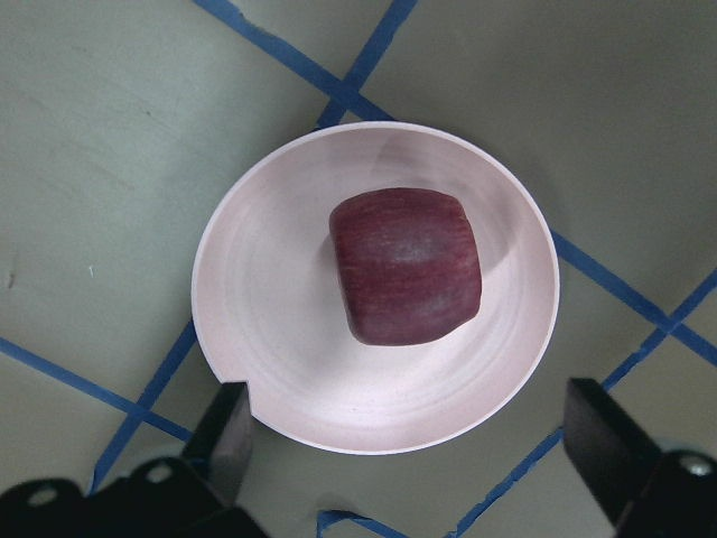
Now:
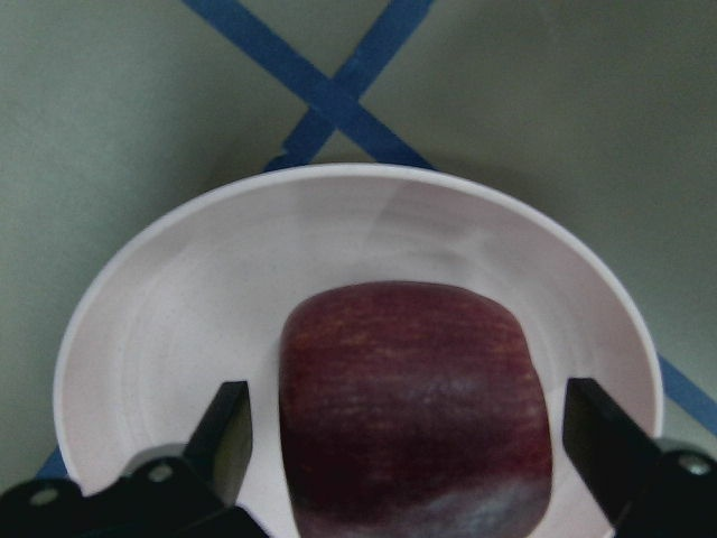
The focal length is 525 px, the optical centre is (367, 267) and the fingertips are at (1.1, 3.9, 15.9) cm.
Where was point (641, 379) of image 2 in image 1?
[542, 244]
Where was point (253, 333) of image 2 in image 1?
[305, 242]
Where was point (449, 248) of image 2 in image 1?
[420, 175]
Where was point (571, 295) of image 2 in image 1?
[495, 195]
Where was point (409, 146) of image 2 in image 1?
[390, 115]
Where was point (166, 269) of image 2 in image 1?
[253, 203]
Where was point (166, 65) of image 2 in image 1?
[249, 82]
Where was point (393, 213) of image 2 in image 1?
[385, 156]
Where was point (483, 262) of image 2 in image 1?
[441, 183]
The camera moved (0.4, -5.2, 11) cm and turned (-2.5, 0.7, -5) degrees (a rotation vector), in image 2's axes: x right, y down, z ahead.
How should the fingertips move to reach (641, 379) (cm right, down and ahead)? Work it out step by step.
Match in image 1: (542, 244)
Lens distortion: small
Without the rotation = (542, 244) rotated by (2.5, -0.7, 5) degrees = (538, 236)
Parallax in y = 236 - 379 = -143 px
Pixels from centre = 236 - 267 = -31 px
Depth = (focal length * move down - pixels from centre * move ahead) / parallax = (525 * (-5.2) - (-31) * 11) / (-143) = (-2730 - (-341)) / (-143) = -2389 / (-143) = 16.7 cm
Right of the camera = (x - centre x) * depth / focal length = (641 - 367) * 16.7 / 525 = 8.7 cm
Down from the camera = (y - centre y) * depth / focal length = (379 - 267) * 16.7 / 525 = 3.6 cm
Offset = (right, down, depth) - fingertips = (8.7, 3.6, 16.7) - (1.1, 3.9, 15.9) = (7.6, -0.3, 0.8) cm
Would closing now pinch that exact spot? no
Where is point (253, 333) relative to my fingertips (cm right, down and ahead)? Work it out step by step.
Match in image 1: (305, 242)
Lens distortion: small
Without the rotation = (305, 242) rotated by (2.5, -0.7, 5) degrees = (302, 213)
Parallax in y = 213 - 333 = -120 px
Pixels from centre = 213 - 267 = -54 px
Depth = (focal length * move down - pixels from centre * move ahead) / parallax = (525 * (-5.2) - (-54) * 11) / (-120) = (-2730 - (-594)) / (-120) = -2136 / (-120) = 17.8 cm
Right of the camera = (x - centre x) * depth / focal length = (253 - 367) * 17.8 / 525 = -3.9 cm
Down from the camera = (y - centre y) * depth / focal length = (333 - 267) * 17.8 / 525 = 2.2 cm
Offset = (right, down, depth) - fingertips = (-3.9, 2.2, 17.8) - (1.1, 3.9, 15.9) = (-5.0, -1.7, 1.9) cm
Would closing now pinch that exact spot? no
